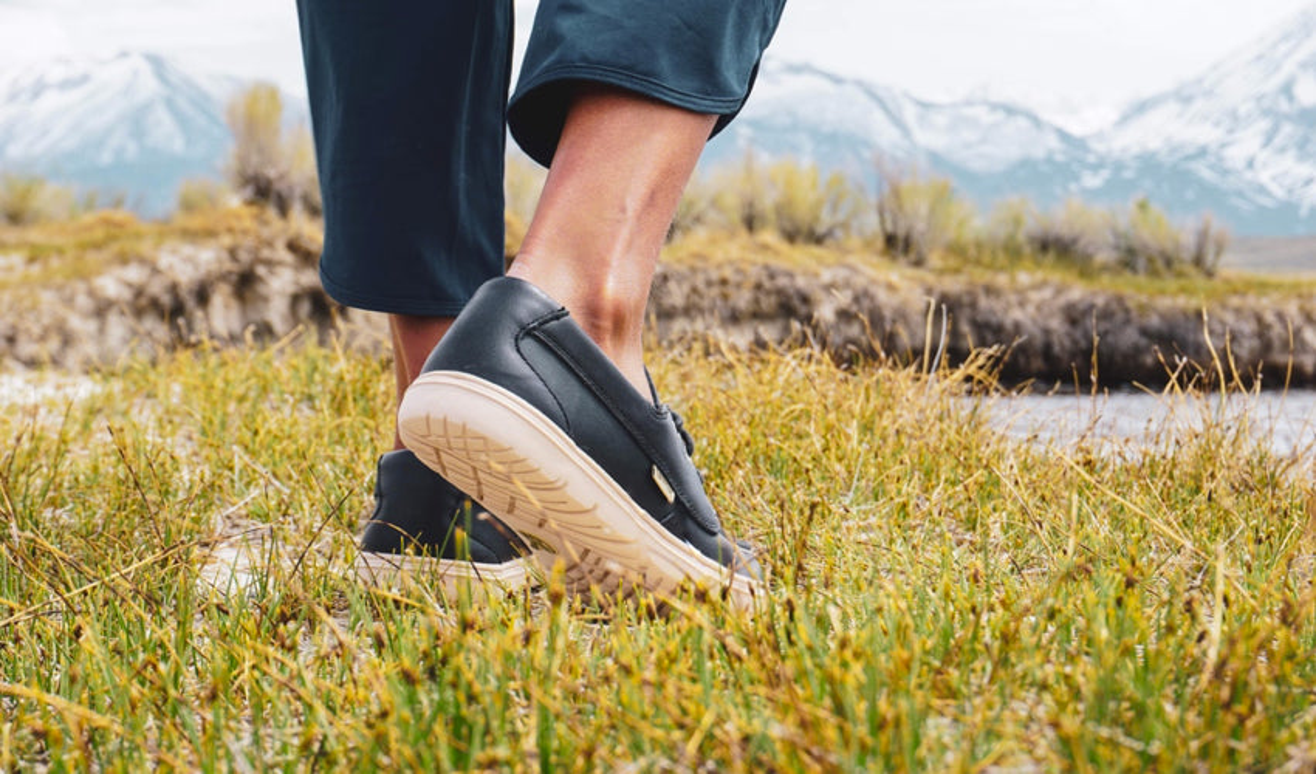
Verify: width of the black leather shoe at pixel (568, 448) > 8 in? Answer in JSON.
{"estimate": false}
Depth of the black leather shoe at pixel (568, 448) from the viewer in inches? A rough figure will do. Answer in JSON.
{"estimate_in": 33}
